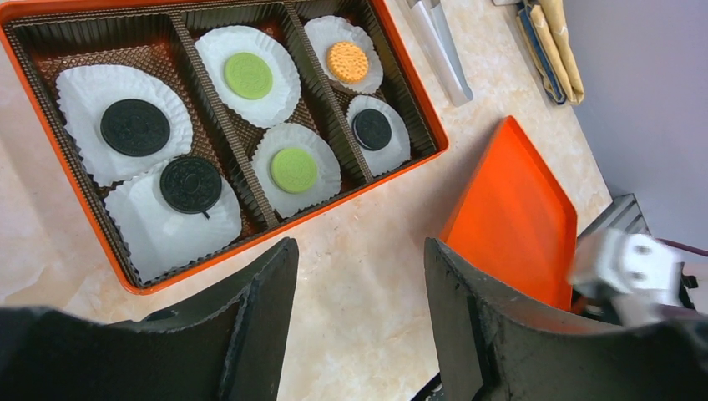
If the orange lid @ <512, 223> is tapped gently on its left side as the camera sees it, so it shifts a bit, are the orange cookie @ <347, 62> and the orange lid @ <512, 223> further apart or closer together afterwards?

further apart

Suppose the orange cookie @ <347, 62> got nudged directly toward the orange lid @ <512, 223>. Would it move to the left or right in the image?

right

